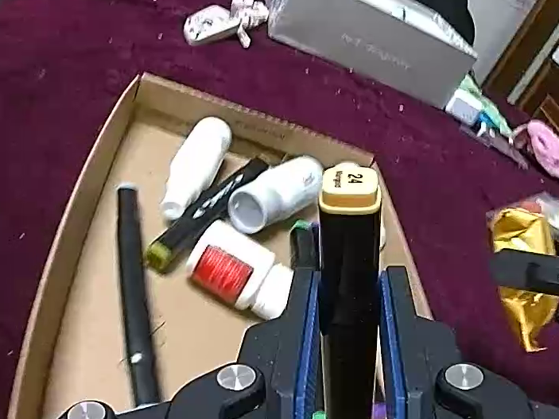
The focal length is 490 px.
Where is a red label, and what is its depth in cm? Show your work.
Location: (219, 269)
Opposite edges: (199, 258), (243, 288)
Span in the image = √((243 − 199)² + (288 − 258)²) = 53 px
True span ≈ 2.7 cm
Distance = focal length × true span / span in the image = 490 × 2.7 / 53 = 25.0 cm
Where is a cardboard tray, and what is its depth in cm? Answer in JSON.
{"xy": [73, 342], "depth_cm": 18.4}
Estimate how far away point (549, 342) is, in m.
0.381
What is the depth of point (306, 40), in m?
0.614
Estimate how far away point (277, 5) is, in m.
0.598
